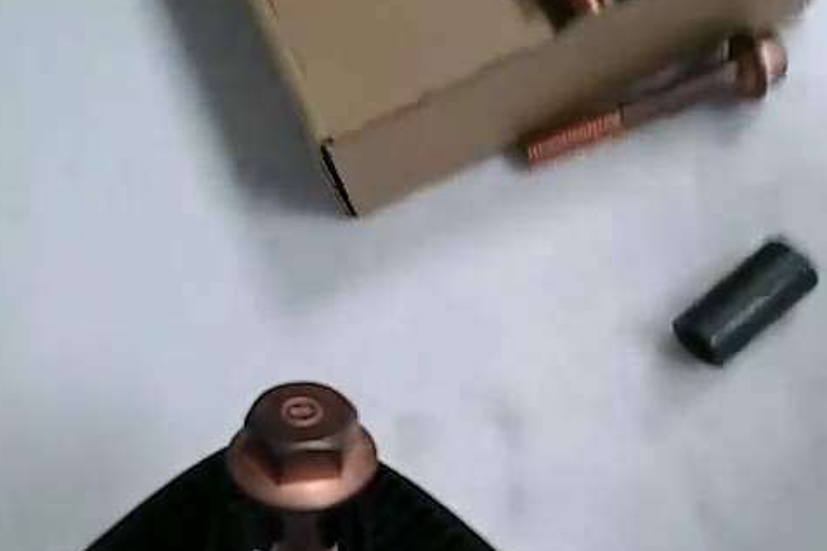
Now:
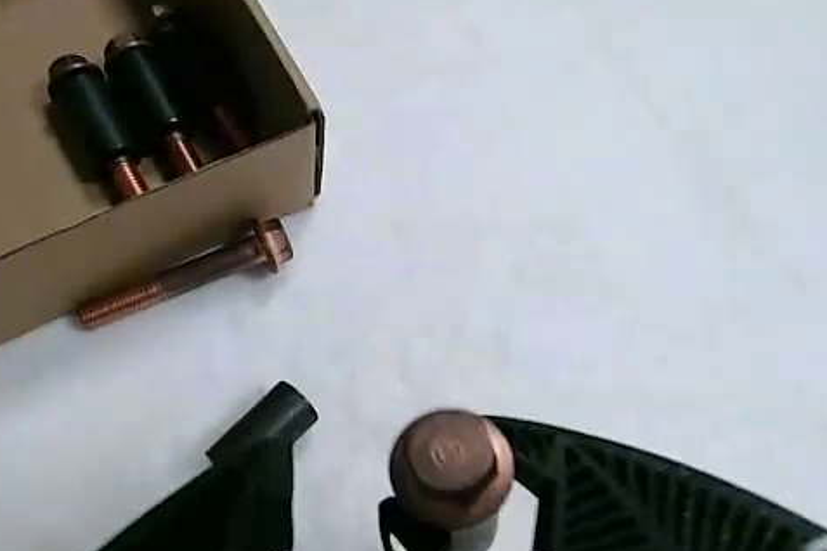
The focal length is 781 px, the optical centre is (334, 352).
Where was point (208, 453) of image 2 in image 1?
[676, 324]
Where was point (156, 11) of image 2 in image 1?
out of view
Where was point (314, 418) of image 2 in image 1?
[810, 286]
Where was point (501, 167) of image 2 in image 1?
out of view
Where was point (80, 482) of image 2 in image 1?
[520, 340]
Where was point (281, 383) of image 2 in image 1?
[771, 243]
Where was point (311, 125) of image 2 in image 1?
out of view
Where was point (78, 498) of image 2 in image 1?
[519, 357]
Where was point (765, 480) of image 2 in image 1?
out of view
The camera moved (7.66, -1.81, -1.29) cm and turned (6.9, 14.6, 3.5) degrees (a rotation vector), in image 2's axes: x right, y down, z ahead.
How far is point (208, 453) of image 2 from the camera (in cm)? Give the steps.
Match in image 1: (676, 324)
Lens distortion: small
Without the rotation = (676, 324) rotated by (-6.9, -14.6, -3.5) degrees = (459, 404)
Parallax in x = 459 - 208 = 251 px
Pixels from centre = 459 - 334 = 125 px
Depth = (focal length * move right - pixels from centre * move ahead) / parallax = (781 * 7.66 - 125 * (-1.29)) / 251 = (5982.46 - (-161.25)) / 251 = 6143.71 / 251 = 24.5 cm
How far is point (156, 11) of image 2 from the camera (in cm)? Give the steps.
Match in image 1: out of view, so can't triangulate
Estimated depth ≈ 28.8 cm
